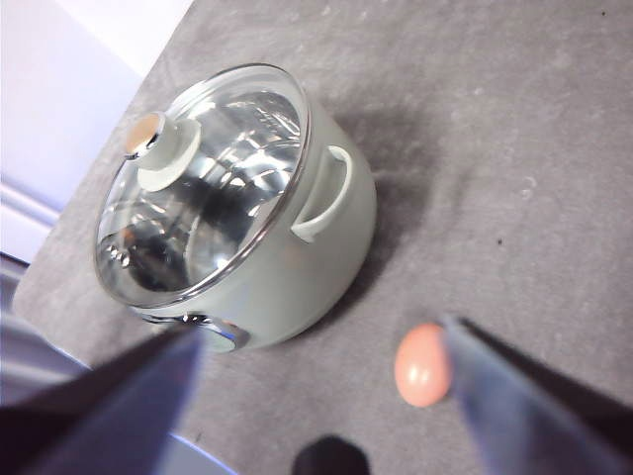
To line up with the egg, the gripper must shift right.
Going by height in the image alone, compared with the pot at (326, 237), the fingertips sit lower.
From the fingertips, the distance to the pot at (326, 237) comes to 21.1 cm.
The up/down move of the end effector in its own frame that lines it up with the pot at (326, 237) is 5.3 cm down.
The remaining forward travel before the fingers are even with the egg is 14.4 cm.
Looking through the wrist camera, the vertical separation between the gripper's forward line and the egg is 12.4 cm down.
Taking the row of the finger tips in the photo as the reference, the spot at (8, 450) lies below it.
